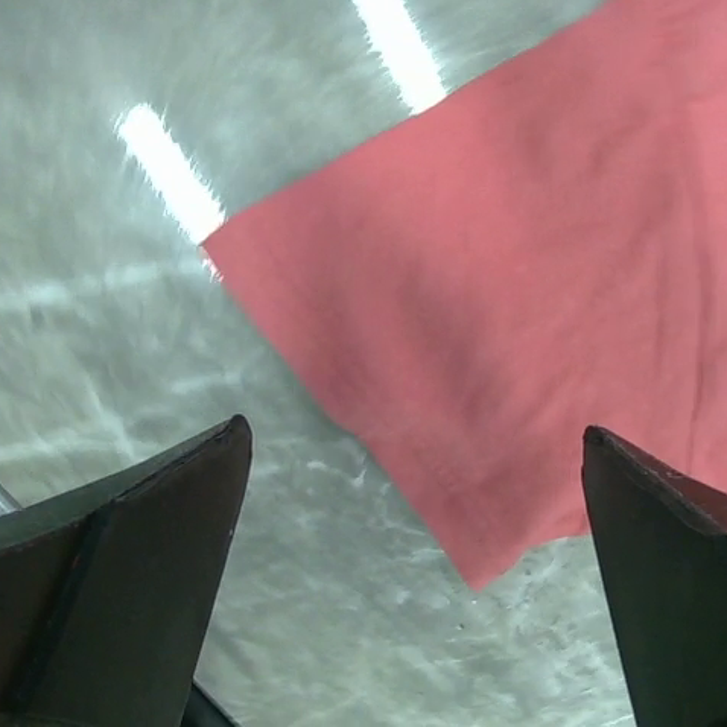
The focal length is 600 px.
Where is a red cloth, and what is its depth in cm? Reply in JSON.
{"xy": [650, 233], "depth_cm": 23.2}
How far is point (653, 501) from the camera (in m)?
0.099
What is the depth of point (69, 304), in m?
0.212
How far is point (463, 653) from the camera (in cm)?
28.9
